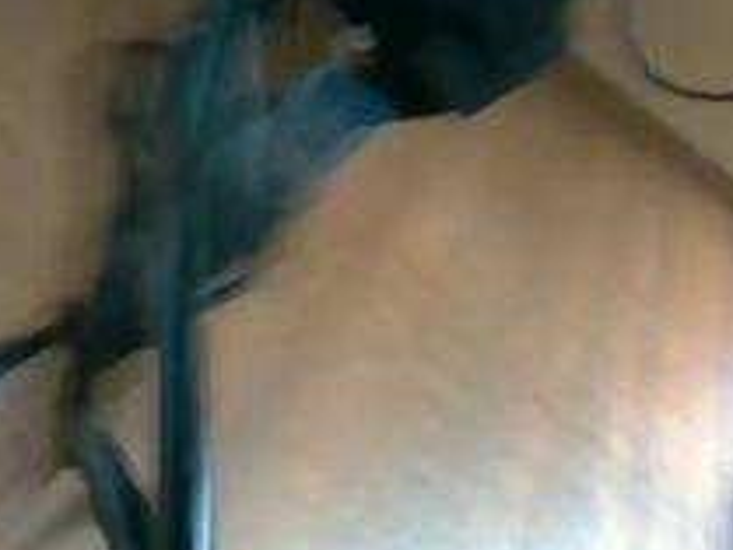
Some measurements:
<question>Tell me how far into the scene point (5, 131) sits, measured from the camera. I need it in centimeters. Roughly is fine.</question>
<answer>51</answer>
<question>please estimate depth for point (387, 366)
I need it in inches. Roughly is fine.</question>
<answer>22</answer>
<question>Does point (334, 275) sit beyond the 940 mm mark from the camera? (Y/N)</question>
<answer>N.</answer>
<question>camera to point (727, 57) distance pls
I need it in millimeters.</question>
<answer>926</answer>
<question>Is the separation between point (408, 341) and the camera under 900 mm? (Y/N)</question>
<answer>Y.</answer>
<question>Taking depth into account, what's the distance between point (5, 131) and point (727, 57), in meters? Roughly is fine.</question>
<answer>0.62</answer>
